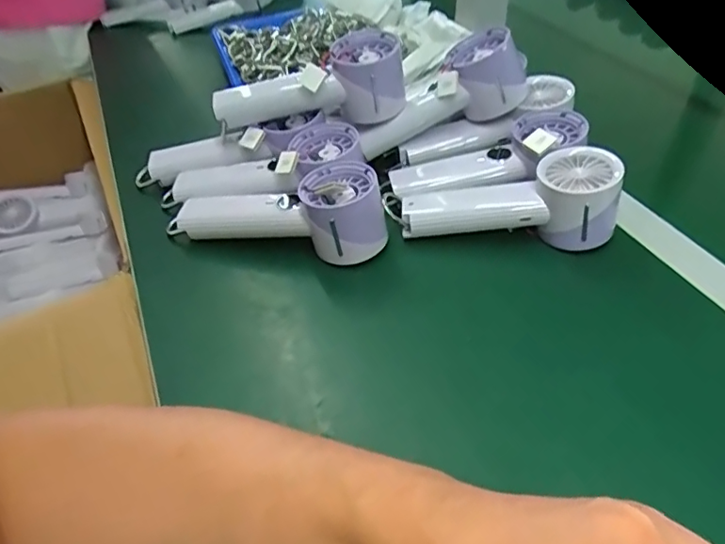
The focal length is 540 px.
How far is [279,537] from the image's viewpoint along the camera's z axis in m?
0.23

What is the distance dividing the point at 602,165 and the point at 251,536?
0.37 metres

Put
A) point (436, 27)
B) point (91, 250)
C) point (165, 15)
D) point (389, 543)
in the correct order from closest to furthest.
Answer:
point (389, 543) → point (436, 27) → point (91, 250) → point (165, 15)

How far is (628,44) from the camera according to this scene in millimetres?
911

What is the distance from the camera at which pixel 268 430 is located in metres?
0.27

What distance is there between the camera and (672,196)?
949 millimetres

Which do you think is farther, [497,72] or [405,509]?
[497,72]

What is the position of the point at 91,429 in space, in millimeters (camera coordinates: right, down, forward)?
(-139, 81, 279)

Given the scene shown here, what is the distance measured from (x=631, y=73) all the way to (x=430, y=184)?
64.8cm

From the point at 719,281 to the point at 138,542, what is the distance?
440 millimetres

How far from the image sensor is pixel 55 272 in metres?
0.72

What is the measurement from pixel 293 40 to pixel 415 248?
347 mm

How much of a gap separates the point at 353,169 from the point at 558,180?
0.16m

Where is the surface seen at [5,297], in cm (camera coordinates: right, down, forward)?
(-44.3, 3.2, 67.3)

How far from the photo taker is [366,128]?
0.51m

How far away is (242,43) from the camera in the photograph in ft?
2.33

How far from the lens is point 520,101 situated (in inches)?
19.72

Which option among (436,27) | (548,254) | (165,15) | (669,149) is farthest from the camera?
(669,149)

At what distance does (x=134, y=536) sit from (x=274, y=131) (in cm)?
36.0

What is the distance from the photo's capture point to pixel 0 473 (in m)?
0.27

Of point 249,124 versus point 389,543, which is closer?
point 389,543

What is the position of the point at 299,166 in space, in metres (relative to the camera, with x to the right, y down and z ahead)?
(-0.053, -0.089, 0.457)

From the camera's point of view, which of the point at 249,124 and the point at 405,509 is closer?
the point at 405,509
